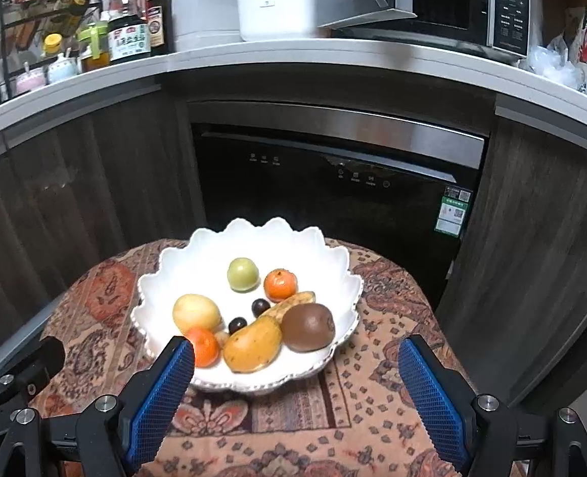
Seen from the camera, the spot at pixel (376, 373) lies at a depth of 334 millimeters.
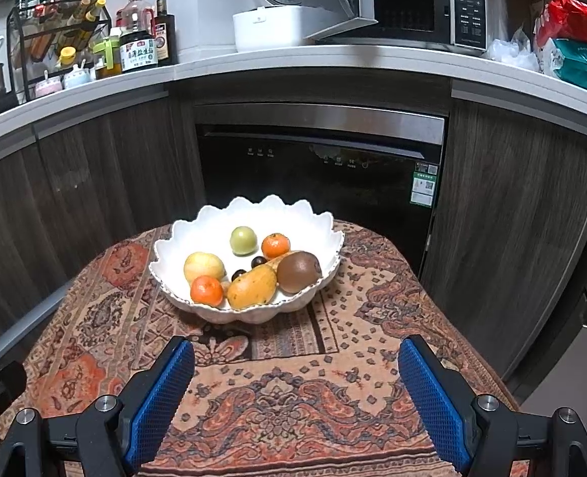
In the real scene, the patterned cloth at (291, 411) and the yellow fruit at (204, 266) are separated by 234 millimeters, point to point.
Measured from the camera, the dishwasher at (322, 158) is 632 millimeters away.
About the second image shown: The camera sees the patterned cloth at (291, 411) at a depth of 286 millimeters.
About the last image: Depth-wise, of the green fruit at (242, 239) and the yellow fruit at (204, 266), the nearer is the yellow fruit.
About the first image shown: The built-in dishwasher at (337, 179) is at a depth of 551 millimeters.
